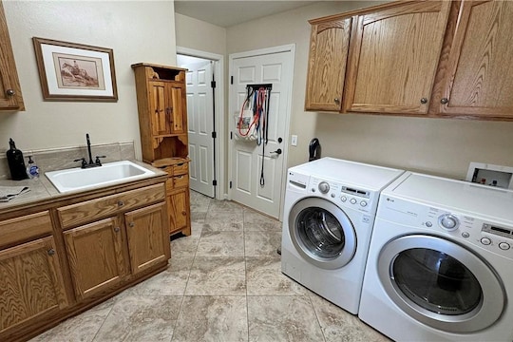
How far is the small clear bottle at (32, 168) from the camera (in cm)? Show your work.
Edges: (30, 155), (31, 178)
True size ≈ 16.7 cm
Size in pixels = √((31 − 30)² + (178 − 155)²) = 23 px
Focal length ≈ 240 px
Depth = focal length × true size ÷ size in pixels = 240 × 16.7 ÷ 23 = 174.3 cm
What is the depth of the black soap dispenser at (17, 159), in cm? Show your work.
Edges: (10, 138), (20, 180)
True size ≈ 29.9 cm
Size in pixels = √((20 − 10)² + (180 − 138)²) = 43 px
Depth = focal length × true size ÷ size in pixels = 240 × 29.9 ÷ 43 = 166.9 cm
